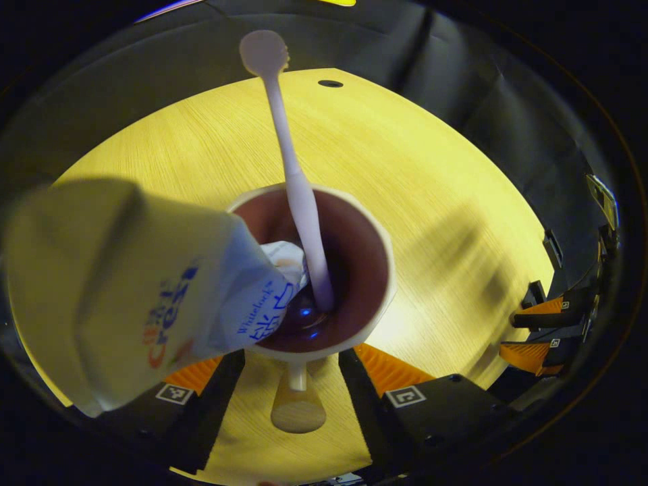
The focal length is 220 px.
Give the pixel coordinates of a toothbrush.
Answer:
[285,148]

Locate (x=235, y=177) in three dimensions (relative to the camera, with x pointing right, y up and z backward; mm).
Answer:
(-95, 83, -214)

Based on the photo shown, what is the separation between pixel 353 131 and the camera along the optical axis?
27.1 centimetres

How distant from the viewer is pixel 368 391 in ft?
0.25

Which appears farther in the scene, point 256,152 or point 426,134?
point 426,134

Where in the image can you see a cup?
(360, 270)

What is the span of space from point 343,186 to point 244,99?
11.08 inches

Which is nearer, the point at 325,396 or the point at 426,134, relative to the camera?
the point at 325,396

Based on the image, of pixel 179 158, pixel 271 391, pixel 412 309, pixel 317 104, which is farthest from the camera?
pixel 317 104

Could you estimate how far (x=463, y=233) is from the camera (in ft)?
0.74

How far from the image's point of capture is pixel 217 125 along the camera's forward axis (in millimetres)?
250

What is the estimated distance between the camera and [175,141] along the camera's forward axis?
9.06 inches

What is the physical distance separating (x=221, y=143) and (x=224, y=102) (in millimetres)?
152

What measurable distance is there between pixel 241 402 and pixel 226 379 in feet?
0.29

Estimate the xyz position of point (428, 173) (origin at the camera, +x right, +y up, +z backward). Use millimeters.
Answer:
(147, 108, -259)

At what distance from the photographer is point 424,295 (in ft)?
0.63

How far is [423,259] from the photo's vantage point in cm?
20.6

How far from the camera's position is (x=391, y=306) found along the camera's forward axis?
0.18 metres

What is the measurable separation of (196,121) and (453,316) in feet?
1.53
